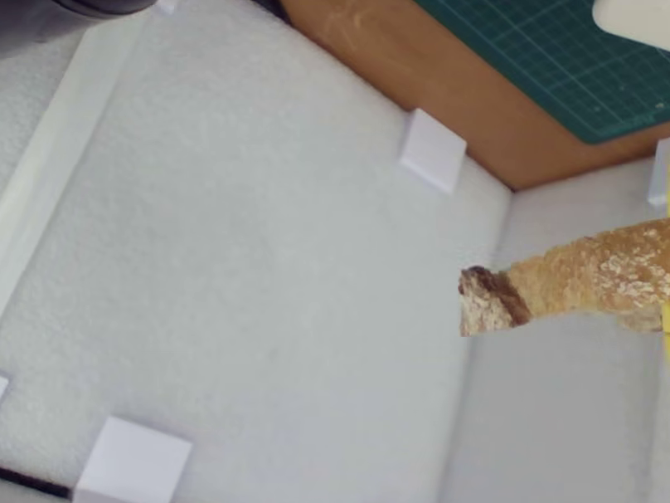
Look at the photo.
> What distance separates the spot at pixel (37, 321) from the camera? Tell me briefly.
48.8 cm or so.
> Tell me the distance from the viewpoint to the spot at pixel (651, 460). Tell me briefly.
The depth is 50.3 cm.
> How far off is the spot at pixel (560, 200) from whoever took this picture? Tell me briefly.
It's about 72.1 cm away.
> Give me the range from the camera to the spot at pixel (62, 274). Tell me briefly.
50.1 cm.
> Range to the spot at pixel (236, 492)? Tell me briefly.
That's 54.8 cm.
> How far off is the spot at pixel (201, 27) from whoever took this picture? Tell me briefly.
Looks like 59.0 cm.
> Please verify whether the lens is less than 26 cm from the spot at pixel (565, 446). (Y/N)
N
